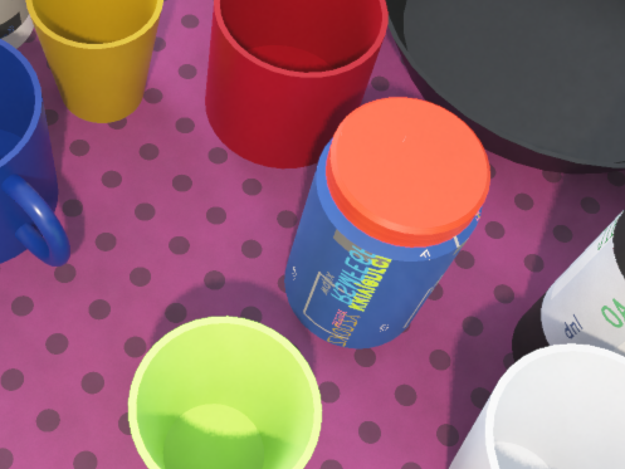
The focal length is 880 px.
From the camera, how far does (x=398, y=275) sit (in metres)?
0.38

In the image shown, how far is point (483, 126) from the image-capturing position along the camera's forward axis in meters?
0.48

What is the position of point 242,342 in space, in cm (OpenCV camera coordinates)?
(-3.0, 4.7, 38.0)

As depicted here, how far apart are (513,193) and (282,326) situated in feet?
0.53

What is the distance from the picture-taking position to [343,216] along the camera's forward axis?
0.36 metres

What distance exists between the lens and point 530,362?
364 mm

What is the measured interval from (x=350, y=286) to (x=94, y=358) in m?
0.14

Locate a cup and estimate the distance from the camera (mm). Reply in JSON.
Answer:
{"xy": [224, 413], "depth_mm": 427}

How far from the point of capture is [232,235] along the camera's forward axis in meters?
0.48

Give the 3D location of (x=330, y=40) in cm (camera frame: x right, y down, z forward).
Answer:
(1.0, -11.4, 52.3)

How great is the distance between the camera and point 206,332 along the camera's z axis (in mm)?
371

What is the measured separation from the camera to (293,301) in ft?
1.47

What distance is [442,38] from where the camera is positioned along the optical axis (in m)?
0.56
